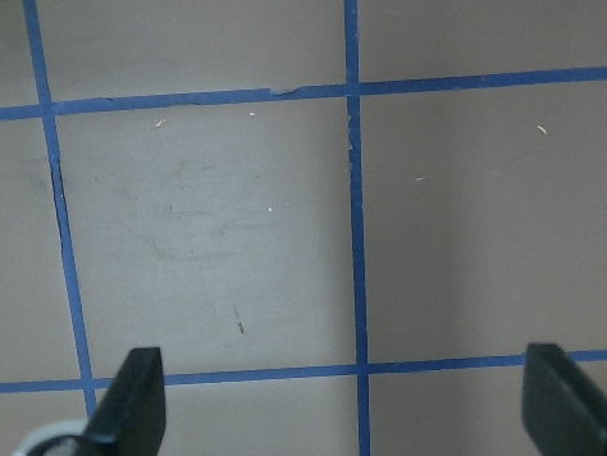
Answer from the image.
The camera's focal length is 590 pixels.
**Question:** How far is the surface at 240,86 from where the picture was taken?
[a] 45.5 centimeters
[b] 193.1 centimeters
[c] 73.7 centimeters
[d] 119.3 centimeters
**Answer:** a

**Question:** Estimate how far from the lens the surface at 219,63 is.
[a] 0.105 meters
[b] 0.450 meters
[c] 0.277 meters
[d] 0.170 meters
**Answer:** b

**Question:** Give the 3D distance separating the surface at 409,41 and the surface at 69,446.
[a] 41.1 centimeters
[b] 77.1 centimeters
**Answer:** a

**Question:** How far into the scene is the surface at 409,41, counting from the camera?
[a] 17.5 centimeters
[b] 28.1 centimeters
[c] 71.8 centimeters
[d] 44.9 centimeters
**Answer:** d

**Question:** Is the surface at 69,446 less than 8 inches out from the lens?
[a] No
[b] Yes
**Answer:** b

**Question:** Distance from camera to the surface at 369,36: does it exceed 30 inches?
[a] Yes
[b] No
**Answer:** b

